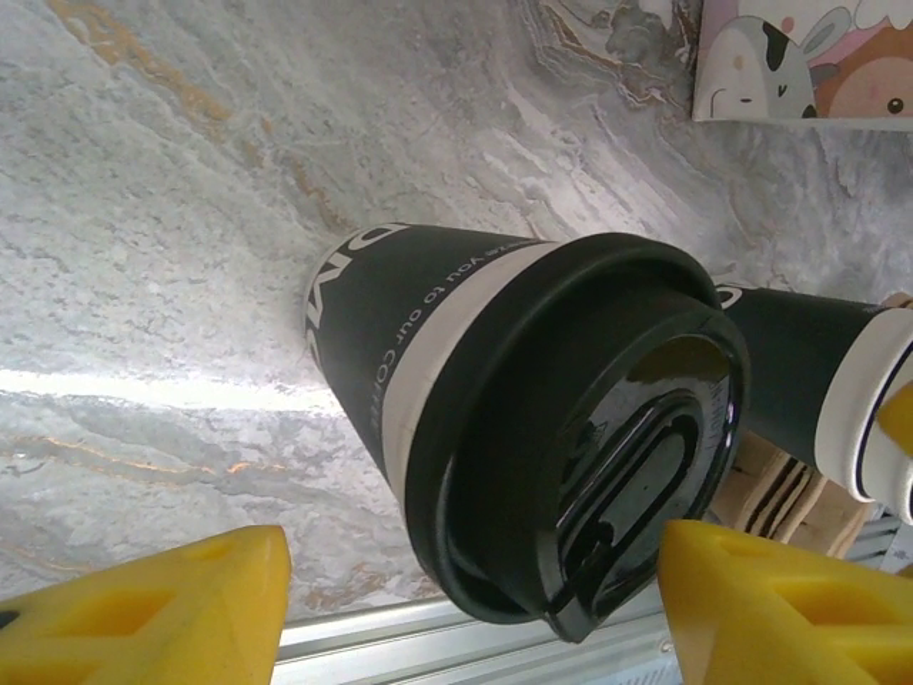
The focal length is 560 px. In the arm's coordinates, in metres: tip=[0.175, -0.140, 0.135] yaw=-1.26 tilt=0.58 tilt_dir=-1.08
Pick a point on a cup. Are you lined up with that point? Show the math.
Cup: pixel (539, 393)
Spot straight below the gripper: (453, 535)
Error right in the image ≈ 0.015 m
Error up in the image ≈ 0.026 m
Image right, in the arm's axes = (cos(yaw), sin(yaw)) = (cos(-1.26), sin(-1.26)) = (0.306, -0.952)
Image up, in the arm's axes = (-sin(yaw), cos(yaw)) = (0.952, 0.306)
Move = error right · image right + error up · image up = 0.015 · (0.306, -0.952) + 0.026 · (0.952, 0.306) = (0.029, -0.006) m
Target = tip + move = (0.175, -0.140) + (0.029, -0.006) = (0.204, -0.146) m
Distance to move = √(0.029² + (-0.006)²) = 0.030 m
Lined up (within 0.02 m)? 0.030 ≥ 0.02, so no
